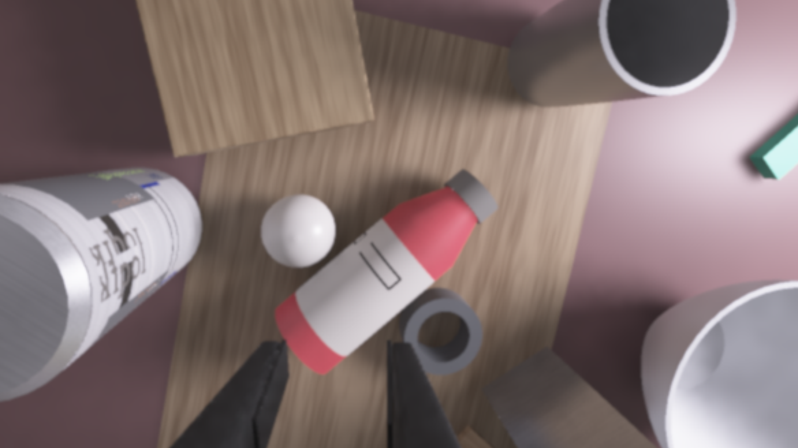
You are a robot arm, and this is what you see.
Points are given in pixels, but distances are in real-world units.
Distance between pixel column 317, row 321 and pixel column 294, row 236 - 4 cm
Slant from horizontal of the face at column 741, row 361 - 49 deg
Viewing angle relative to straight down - 15 deg
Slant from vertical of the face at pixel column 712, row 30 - 0 deg
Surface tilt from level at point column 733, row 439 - 56 deg
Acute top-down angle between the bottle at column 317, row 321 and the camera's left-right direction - 39 deg
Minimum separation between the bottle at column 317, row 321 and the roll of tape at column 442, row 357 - 1 cm
